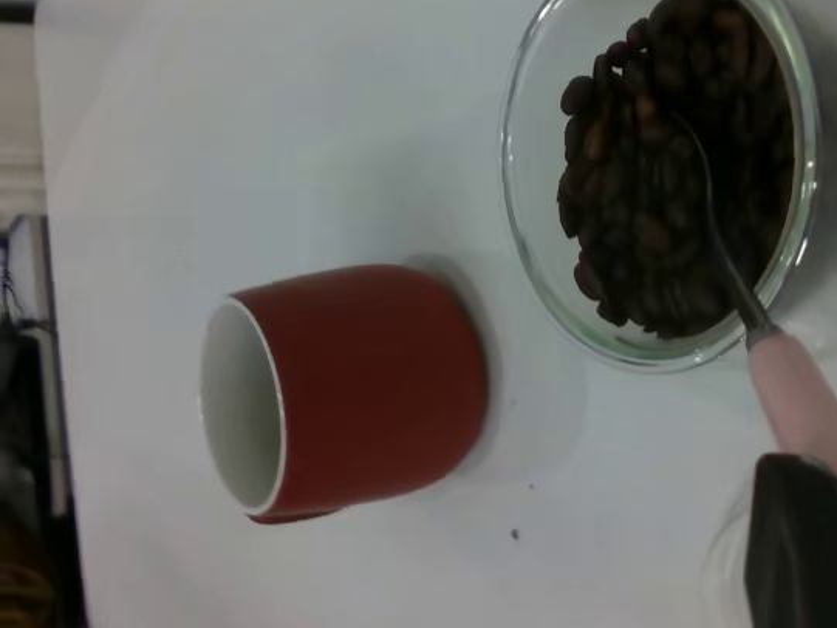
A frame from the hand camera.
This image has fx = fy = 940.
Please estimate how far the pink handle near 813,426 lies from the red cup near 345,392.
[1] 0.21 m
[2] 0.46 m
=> 1
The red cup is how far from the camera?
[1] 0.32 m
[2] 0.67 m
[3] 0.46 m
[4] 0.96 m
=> 1
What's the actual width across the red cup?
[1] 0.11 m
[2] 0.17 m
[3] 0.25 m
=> 1
